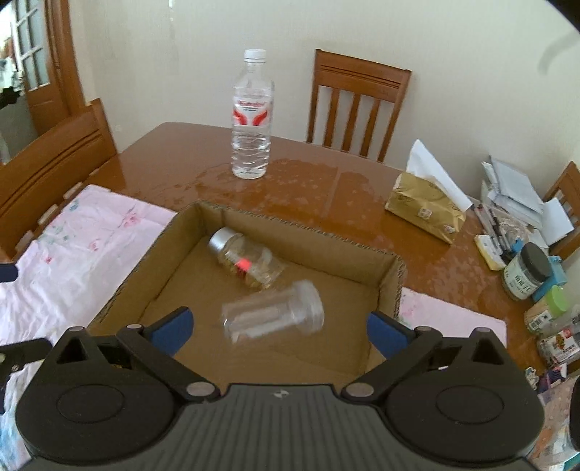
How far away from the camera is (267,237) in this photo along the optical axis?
31.1 cm

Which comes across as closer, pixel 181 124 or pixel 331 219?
pixel 331 219

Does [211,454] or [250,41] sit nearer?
[211,454]

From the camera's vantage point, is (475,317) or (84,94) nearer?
(475,317)

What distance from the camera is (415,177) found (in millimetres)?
388

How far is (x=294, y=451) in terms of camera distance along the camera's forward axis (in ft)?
0.12

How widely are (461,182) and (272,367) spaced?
4.145ft

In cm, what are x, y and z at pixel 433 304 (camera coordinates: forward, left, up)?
(31.1, -20.1, -7.4)

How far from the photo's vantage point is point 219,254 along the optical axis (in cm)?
29.2

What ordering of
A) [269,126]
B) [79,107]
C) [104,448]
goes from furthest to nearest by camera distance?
[79,107] > [269,126] > [104,448]

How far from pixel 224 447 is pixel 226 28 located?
1.33 metres

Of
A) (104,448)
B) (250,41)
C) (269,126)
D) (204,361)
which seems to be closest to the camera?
(104,448)

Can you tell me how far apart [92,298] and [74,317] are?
0.04 metres

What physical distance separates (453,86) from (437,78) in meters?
0.08

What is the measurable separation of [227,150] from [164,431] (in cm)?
53.7

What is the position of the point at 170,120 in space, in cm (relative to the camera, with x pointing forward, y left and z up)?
(132.3, 63.5, 73.7)

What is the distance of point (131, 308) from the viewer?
24.2cm

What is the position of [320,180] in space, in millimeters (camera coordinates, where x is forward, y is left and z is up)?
(467, -69, 122)

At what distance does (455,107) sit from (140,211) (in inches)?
45.93

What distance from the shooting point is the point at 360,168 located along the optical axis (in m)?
0.50

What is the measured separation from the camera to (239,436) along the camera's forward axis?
0.04 meters

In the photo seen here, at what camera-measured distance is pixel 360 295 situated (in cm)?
30.6

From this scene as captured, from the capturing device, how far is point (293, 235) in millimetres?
297
